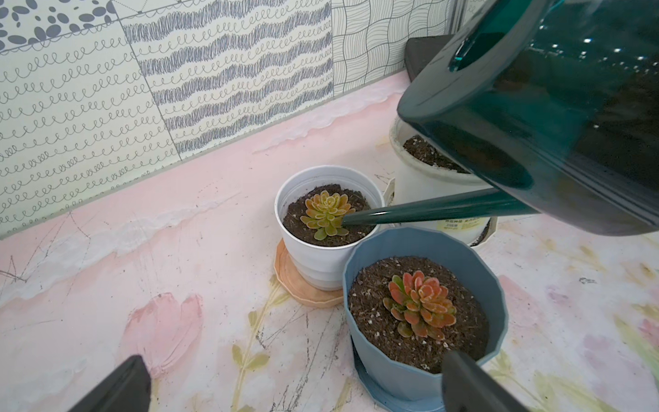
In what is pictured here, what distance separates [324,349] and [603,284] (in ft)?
1.17

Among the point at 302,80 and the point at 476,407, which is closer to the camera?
the point at 476,407

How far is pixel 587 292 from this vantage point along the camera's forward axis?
42.1 centimetres

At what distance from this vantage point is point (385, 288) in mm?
323

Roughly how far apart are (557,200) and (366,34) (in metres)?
0.68

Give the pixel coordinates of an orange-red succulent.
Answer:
(420,305)

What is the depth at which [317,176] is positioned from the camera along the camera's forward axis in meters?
0.42

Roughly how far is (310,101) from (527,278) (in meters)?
0.57

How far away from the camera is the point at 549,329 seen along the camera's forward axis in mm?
392

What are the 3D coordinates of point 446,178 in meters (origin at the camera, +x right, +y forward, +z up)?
(0.128, 0.361, 0.030)

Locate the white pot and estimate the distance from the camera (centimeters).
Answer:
[317, 257], 33.4 centimeters

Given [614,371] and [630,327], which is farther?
[630,327]

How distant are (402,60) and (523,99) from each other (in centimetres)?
78.7

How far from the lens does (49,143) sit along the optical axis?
0.50 m

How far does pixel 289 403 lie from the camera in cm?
34.1

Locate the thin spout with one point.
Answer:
(424,210)

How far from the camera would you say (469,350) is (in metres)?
0.28

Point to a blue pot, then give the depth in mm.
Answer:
[395, 367], 250 mm

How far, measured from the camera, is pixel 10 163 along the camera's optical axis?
48.2cm

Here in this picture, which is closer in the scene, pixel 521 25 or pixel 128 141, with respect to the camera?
pixel 521 25

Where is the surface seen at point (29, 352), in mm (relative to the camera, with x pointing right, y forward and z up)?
(-407, 378, -186)
